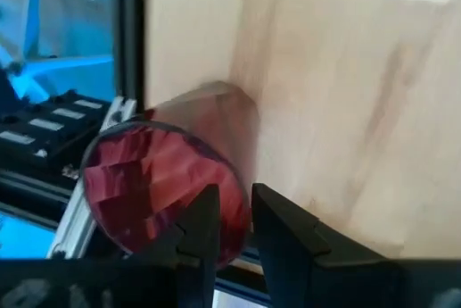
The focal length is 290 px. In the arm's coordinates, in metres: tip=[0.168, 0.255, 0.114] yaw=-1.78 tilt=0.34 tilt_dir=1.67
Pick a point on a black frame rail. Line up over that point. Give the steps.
Black frame rail: pixel (129, 40)
Spot straight below the gripper: (281, 101)
Offset right in the image ≈ -0.121 m
Offset up in the image ≈ 0.040 m
Image right, in the arm's axes = (cos(yaw), sin(yaw)) = (cos(-1.78), sin(-1.78)) = (-0.208, -0.978)
Image up, in the arm's axes = (-sin(yaw), cos(yaw)) = (0.978, -0.208)
Move = offset right × image right + offset up × image up = -0.121 × (-0.208, -0.978) + 0.040 × (0.978, -0.208) = (0.064, 0.110) m
Goal = tip + move = (0.168, 0.255) + (0.064, 0.110) = (0.232, 0.365) m
Length of the move = √(0.064² + 0.110²) = 0.127 m
Lined up before the move (within 0.02 m)? 0.127 ≥ 0.02, so no
